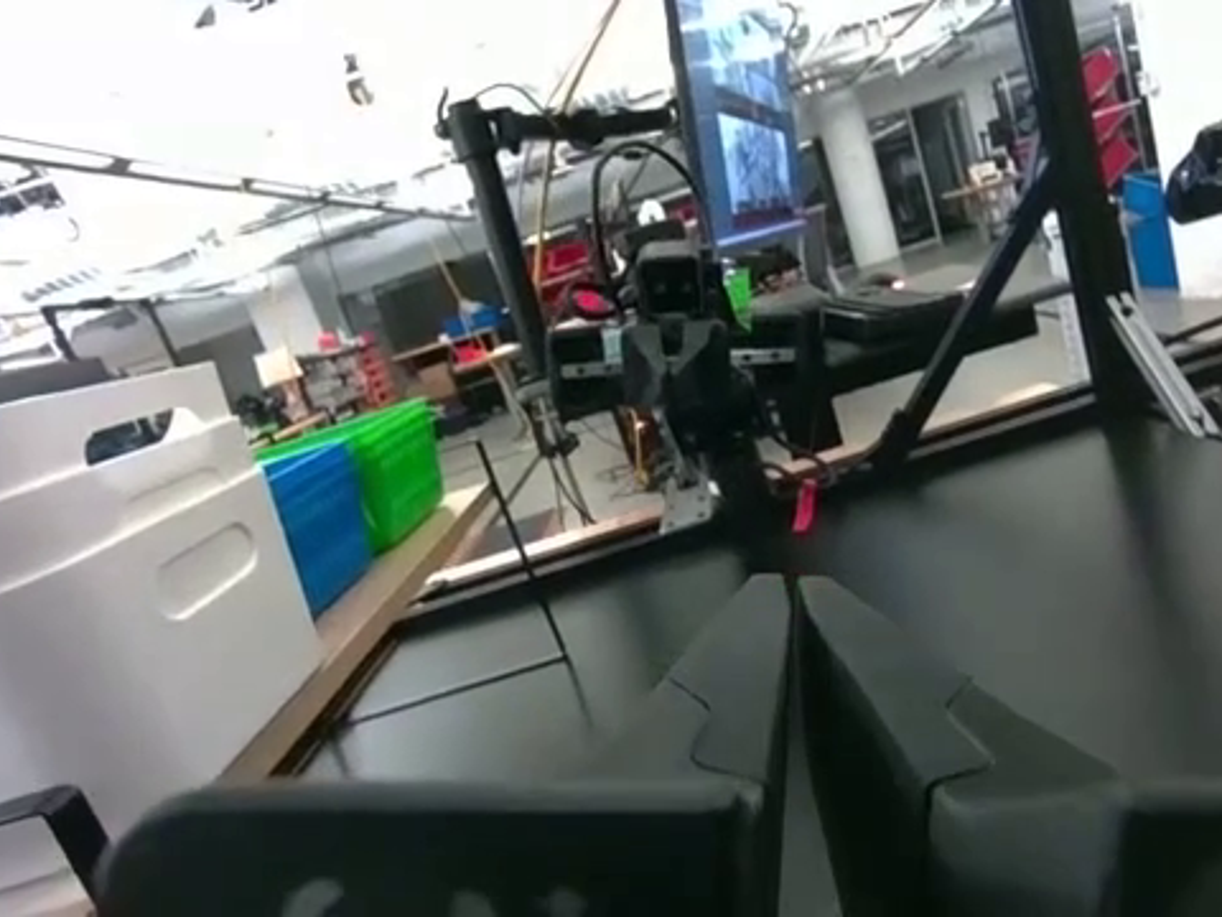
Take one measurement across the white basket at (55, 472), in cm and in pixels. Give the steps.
True size ≈ 4.3 cm
Endpoints: (36, 401), (78, 553)
Size in pixels = √((78 − 36)² + (553 − 401)²) = 158 px
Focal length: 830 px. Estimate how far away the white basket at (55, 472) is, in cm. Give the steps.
Depth = focal length × true size / size in pixels = 830 × 4.3 / 158 = 22.6 cm
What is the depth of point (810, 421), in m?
0.715
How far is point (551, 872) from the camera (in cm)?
3.6
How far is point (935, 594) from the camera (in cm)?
49.6
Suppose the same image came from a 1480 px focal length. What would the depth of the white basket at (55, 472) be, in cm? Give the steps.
Depth = focal length × true size / size in pixels = 1480 × 4.3 / 158 = 40.3 cm
